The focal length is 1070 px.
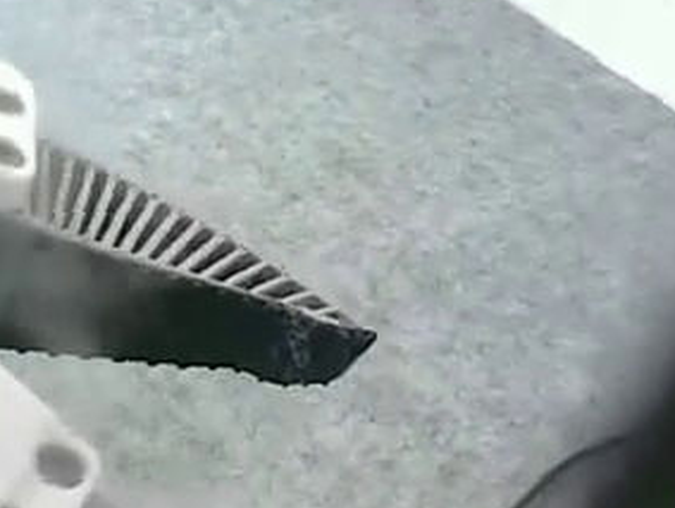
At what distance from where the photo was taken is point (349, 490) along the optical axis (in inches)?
12.60

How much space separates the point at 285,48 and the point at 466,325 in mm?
187

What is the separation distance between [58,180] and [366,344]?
0.168 ft

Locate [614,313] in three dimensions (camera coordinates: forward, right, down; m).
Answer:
(0.396, 0.104, 0.022)

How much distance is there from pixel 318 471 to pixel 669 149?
0.26m

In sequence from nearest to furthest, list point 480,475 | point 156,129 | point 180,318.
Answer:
1. point 180,318
2. point 480,475
3. point 156,129

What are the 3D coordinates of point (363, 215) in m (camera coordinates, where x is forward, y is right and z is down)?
(0.423, 0.010, -0.015)

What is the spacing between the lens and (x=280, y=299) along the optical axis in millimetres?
164

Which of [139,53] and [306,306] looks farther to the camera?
[139,53]

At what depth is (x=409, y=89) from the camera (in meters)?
0.50

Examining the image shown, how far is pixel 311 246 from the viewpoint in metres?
0.41

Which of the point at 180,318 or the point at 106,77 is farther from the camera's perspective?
the point at 106,77

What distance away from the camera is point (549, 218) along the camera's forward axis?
437 millimetres

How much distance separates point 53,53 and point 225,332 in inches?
13.59

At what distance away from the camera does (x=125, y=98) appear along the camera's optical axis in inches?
18.21

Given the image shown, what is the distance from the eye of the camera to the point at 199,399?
0.34m

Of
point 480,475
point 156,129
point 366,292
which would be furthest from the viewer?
point 156,129

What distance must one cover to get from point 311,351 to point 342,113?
1.038 feet

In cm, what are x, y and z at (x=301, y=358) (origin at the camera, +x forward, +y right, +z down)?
(17.1, -0.6, 1.6)

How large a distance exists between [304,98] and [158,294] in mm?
334

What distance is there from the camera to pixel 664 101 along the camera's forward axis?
526mm

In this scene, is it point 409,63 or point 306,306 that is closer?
point 306,306

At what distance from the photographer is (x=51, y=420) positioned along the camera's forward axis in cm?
12.0
